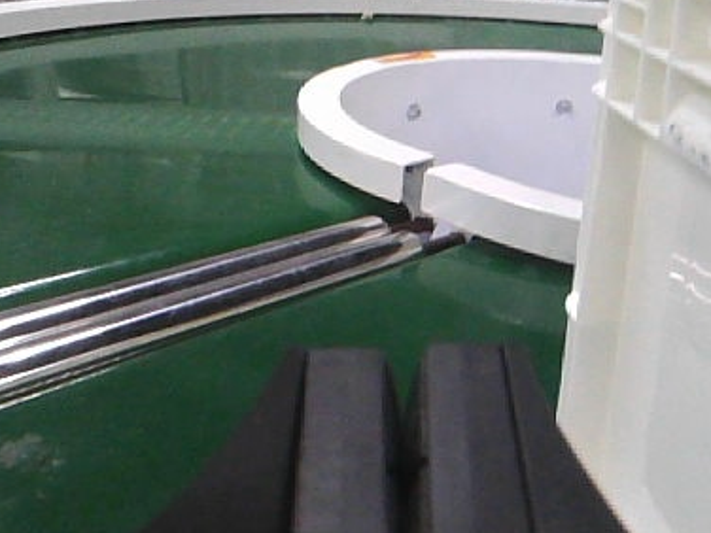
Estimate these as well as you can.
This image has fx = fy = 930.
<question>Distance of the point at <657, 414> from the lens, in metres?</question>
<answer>About 0.320 metres</answer>
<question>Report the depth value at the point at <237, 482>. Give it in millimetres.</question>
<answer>About 93 millimetres</answer>
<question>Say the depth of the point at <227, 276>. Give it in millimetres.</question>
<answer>About 599 millimetres</answer>
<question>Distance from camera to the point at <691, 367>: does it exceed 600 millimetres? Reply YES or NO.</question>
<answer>NO</answer>
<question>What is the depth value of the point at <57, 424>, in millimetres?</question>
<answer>About 441 millimetres</answer>
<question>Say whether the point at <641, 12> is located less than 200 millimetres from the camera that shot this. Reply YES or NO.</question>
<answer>NO</answer>
